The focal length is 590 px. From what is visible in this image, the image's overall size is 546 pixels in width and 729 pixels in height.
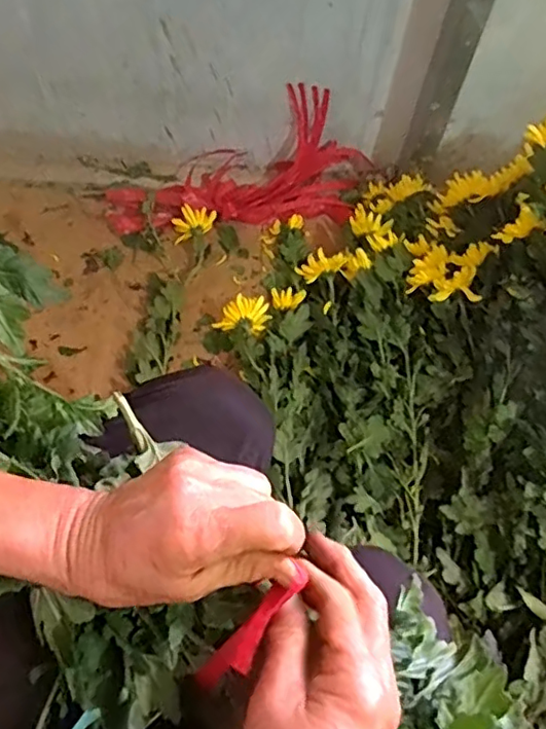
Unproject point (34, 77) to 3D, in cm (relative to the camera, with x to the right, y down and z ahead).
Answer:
(-37.9, -45.7, 91.0)

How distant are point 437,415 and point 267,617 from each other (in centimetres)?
55.1

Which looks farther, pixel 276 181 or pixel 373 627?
pixel 276 181

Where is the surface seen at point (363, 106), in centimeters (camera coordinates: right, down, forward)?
(14.4, -41.2, 93.0)

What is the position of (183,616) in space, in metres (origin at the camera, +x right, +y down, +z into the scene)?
(-0.047, 0.133, 0.312)

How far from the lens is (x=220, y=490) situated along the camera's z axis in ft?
0.95

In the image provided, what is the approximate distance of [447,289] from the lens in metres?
0.84

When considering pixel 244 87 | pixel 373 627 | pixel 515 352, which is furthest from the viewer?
pixel 244 87

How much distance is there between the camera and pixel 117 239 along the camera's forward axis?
0.96m

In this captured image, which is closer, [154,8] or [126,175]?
[154,8]

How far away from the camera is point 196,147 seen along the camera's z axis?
3.244 ft

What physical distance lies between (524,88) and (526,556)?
0.69 metres

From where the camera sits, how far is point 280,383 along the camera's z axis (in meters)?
0.79

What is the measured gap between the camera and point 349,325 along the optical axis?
85.6 cm

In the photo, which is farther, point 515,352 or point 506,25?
point 506,25

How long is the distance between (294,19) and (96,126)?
370mm

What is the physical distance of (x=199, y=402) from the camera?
1.443ft

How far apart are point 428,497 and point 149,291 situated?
0.52m

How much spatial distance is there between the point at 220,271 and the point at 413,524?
18.88 inches

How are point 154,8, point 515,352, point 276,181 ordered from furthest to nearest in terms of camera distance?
point 276,181, point 154,8, point 515,352

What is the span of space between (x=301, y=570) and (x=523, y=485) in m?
0.45

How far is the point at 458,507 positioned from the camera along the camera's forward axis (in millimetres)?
710

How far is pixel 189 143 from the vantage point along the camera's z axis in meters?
0.98
